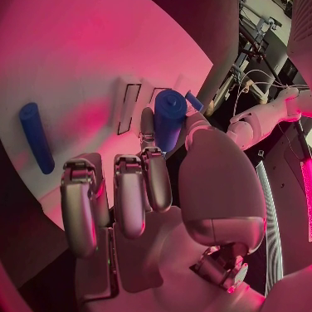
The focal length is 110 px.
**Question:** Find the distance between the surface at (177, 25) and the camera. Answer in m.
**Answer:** The camera is 0.094 m from the surface at (177, 25).

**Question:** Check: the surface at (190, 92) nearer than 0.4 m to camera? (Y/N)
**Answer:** Y

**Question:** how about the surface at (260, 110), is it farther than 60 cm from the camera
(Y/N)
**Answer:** N

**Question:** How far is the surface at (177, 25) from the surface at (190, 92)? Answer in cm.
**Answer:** Close to 13.8 cm.

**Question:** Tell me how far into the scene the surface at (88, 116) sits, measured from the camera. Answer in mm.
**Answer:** About 97 mm.

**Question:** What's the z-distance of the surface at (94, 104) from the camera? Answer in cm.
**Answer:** Looks like 9.5 cm.

